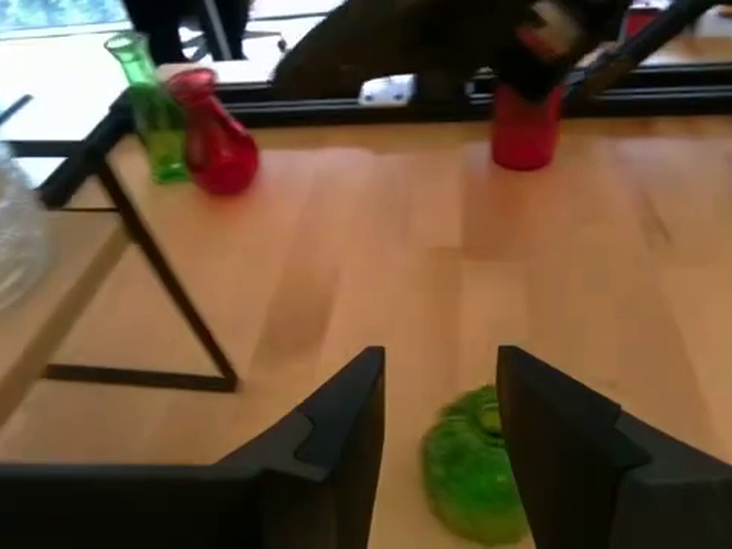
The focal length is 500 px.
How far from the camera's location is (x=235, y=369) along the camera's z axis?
33.2 centimetres

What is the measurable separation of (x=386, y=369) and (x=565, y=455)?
0.819 feet

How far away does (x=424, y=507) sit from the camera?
0.256m

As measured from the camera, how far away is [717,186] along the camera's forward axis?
0.393m

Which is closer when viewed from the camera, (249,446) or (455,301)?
(249,446)

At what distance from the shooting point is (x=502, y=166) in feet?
1.464

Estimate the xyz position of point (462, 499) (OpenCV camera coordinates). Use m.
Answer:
(0.044, 0.102, 0.220)

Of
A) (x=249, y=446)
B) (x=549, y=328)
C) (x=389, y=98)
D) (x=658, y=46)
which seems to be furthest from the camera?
(x=389, y=98)

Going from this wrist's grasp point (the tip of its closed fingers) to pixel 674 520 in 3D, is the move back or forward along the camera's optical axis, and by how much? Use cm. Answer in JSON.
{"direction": "back", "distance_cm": 6.2}

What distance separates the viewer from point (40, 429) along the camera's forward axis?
31.9 centimetres

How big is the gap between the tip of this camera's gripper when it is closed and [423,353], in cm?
21.6

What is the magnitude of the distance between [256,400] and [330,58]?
237 mm

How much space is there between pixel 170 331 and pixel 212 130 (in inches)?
7.13

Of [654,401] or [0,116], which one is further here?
[0,116]

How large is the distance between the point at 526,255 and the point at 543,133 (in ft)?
0.400

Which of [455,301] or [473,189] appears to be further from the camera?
[473,189]

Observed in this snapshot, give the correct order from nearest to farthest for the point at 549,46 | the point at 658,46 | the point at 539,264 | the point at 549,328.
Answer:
the point at 549,46 → the point at 549,328 → the point at 539,264 → the point at 658,46

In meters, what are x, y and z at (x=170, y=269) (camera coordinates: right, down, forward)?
(-0.094, -0.003, 0.244)

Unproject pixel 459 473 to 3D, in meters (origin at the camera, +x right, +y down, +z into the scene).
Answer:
(0.042, 0.089, 0.218)

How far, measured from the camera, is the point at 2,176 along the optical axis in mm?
167

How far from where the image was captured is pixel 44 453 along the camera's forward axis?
12.07 inches

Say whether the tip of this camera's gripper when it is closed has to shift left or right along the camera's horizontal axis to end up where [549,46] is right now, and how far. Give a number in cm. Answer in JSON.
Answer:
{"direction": "right", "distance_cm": 4.5}

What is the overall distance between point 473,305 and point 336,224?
0.465 feet

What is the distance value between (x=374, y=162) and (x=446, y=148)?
7.1 centimetres

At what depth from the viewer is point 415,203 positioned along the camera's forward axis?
0.426 meters

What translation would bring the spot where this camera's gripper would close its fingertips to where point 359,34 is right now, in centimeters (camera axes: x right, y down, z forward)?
(-1.8, -8.1, 1.8)

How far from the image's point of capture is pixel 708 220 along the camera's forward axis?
14.52 inches
